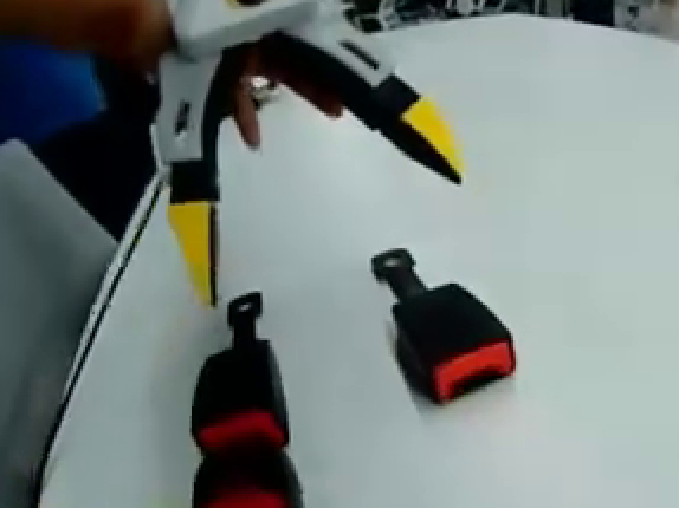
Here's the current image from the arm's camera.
Of the point at (493, 239) and the point at (386, 90), nearest the camera position is the point at (386, 90).
Of the point at (443, 454) and the point at (358, 38), nearest the camera position is the point at (443, 454).
Of the point at (592, 10) and the point at (270, 506), nearest the camera position is the point at (270, 506).
The point at (320, 421) has a depth from the camera of 10.3 inches.
A straight line from the point at (320, 421) to the point at (592, 10) would be 223.6 inches long.
The point at (443, 454) and the point at (386, 90) sit about 7.4 inches from each other.
The estimated distance from the point at (270, 506) to the point at (358, 38) is 9.3 inches.
